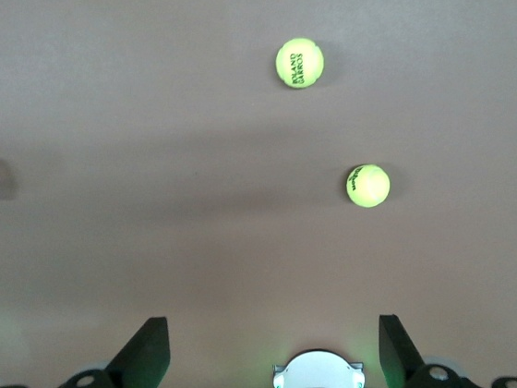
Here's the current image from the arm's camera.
the yellow-green tennis ball at (300, 60) position wrt fingertips (mm; count right and down and forward as positive) = 18, -202, 356
